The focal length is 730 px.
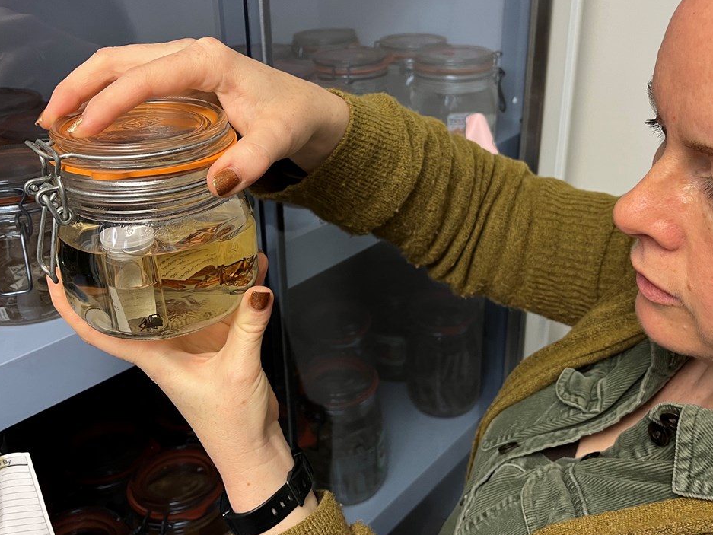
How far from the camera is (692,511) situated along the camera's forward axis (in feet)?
1.88

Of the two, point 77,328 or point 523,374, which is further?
point 523,374

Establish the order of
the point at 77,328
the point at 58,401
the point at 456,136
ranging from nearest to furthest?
the point at 77,328, the point at 58,401, the point at 456,136

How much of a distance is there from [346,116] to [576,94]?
728mm

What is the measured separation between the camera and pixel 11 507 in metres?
0.69

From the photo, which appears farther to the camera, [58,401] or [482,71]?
[482,71]

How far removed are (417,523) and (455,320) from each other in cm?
42

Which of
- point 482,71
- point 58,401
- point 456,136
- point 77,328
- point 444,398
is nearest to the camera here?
point 77,328

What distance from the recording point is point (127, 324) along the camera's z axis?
54 centimetres

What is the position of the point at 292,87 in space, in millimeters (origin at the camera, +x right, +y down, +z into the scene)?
(-58, -163, 652)

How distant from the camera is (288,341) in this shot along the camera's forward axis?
100 cm

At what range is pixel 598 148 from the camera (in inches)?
52.4

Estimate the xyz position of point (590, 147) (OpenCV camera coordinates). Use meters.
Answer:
(0.44, -0.22, 1.34)

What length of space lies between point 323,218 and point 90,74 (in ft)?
1.08

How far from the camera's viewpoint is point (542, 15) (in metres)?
1.21

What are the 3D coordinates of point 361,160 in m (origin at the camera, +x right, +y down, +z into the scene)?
(0.00, -0.11, 0.76)

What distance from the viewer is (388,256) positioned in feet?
4.56

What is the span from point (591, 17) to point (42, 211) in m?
1.03

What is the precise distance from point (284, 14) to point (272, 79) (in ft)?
1.48

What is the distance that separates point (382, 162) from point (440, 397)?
0.81 metres

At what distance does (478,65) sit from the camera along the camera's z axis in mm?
1216

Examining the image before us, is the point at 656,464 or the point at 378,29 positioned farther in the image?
the point at 378,29

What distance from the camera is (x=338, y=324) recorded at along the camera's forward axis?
132cm
